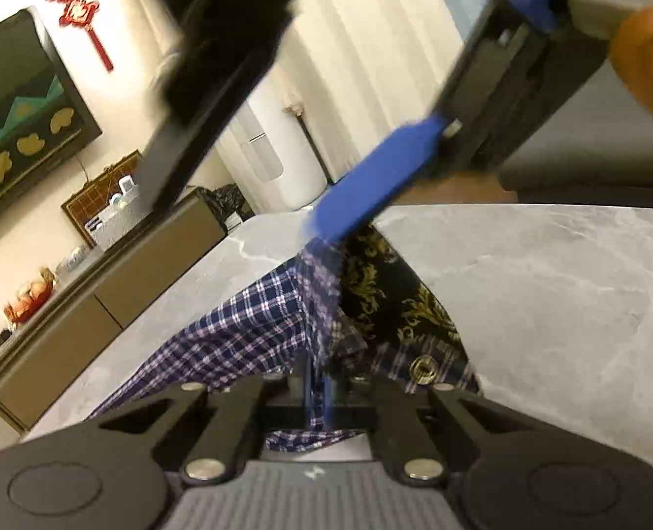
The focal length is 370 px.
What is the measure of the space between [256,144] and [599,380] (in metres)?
1.490

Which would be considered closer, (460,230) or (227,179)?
(460,230)

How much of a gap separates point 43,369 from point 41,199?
69.9 cm

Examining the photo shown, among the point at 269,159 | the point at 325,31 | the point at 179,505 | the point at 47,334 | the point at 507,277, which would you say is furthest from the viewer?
the point at 269,159

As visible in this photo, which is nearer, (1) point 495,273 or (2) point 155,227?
(1) point 495,273

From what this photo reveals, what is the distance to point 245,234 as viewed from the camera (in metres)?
0.433

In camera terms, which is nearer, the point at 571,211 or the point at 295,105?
the point at 571,211

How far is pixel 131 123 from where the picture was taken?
1375mm

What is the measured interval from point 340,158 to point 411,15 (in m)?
0.710

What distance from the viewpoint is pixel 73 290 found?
3.333ft

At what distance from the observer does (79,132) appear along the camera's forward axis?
1.148 meters

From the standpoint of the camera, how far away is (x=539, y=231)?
0.629ft

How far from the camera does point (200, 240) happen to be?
1.307 metres

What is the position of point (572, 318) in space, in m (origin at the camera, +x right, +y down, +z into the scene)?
(0.111, 0.023, 0.136)

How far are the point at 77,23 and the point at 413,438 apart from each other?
190.0cm

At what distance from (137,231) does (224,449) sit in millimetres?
1294

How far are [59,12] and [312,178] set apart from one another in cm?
148.5

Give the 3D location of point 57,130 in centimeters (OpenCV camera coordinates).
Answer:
(-105.2, -53.9, 108.2)

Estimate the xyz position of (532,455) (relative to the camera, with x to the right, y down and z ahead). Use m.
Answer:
(0.041, 0.037, 0.056)

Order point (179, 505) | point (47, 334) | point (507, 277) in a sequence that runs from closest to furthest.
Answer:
point (179, 505) → point (507, 277) → point (47, 334)

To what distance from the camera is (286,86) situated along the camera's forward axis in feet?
4.592

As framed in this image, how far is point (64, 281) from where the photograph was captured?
1068mm

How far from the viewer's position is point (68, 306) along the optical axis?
100.1 cm
